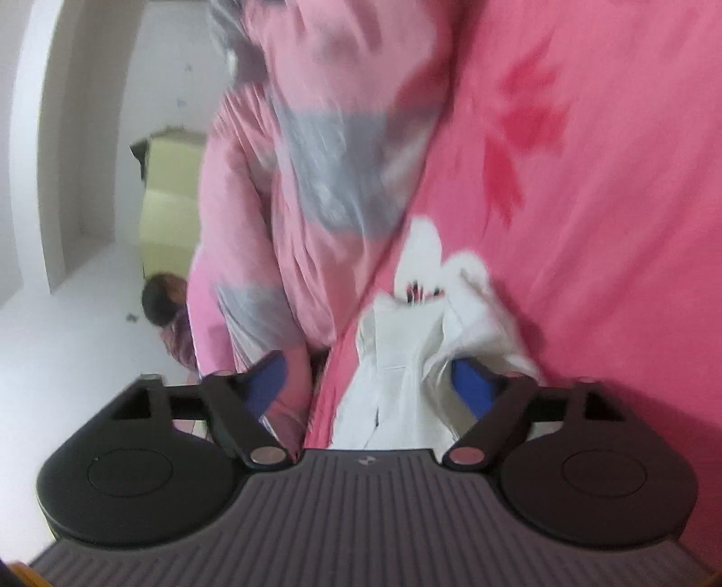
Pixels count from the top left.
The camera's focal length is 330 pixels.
[request] What's the camera's distance to the surface at (228, 494)? Answer in a sentence.
[reply] The surface at (228, 494) sits 4.3 cm from the camera.
[request] Need depth of the surface at (404, 201) from the camera. Answer in a sentence.
[reply] The camera is separated from the surface at (404, 201) by 35.4 cm.
[request] Q: distance between the surface at (493, 428) and the surface at (371, 57)? Answer in a sentence.
[reply] The surface at (371, 57) lies at a distance from the surface at (493, 428) of about 33.9 cm.
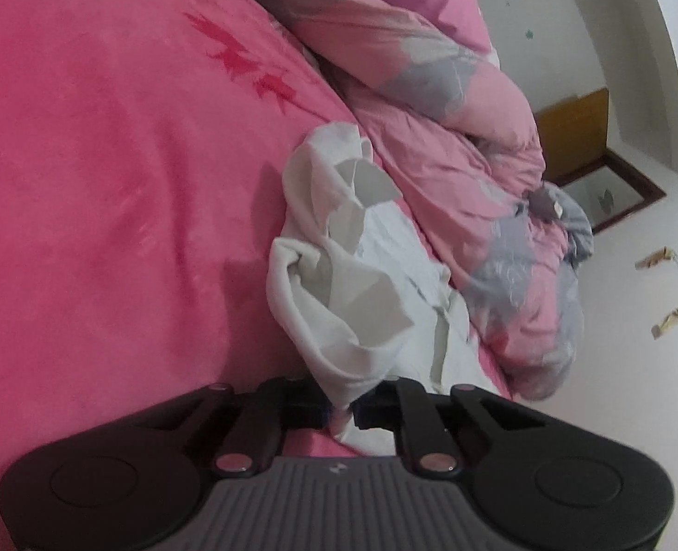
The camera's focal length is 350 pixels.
[request] What's the camera's distance to the surface at (526, 52)? Answer in a sentence.
[reply] The surface at (526, 52) sits 182.6 cm from the camera.
[request] Need depth of the surface at (149, 298) from the camera. Answer in a sentence.
[reply] The camera is separated from the surface at (149, 298) by 8.9 cm.
[request] Q: distance between the surface at (526, 52) and the surface at (74, 405)? Answer in a sentence.
[reply] The surface at (74, 405) lies at a distance from the surface at (526, 52) of about 279.6 cm.
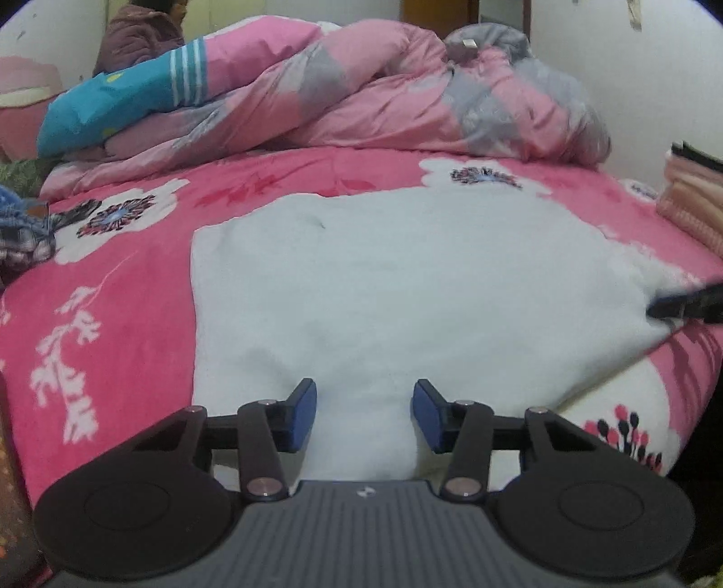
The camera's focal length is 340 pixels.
[request] What's the camera's distance to the surface at (99, 429)? Answer in a sentence.
[reply] The surface at (99, 429) sits 12.7 cm from the camera.
[request] Need depth of the surface at (321, 286) from the camera. Answer in a sentence.
[reply] The camera is separated from the surface at (321, 286) by 21.0 cm.
[request] Q: distance between the surface at (321, 286) and the surface at (99, 429)? Answer in a sentence.
[reply] The surface at (99, 429) lies at a distance from the surface at (321, 286) of about 15.9 cm.
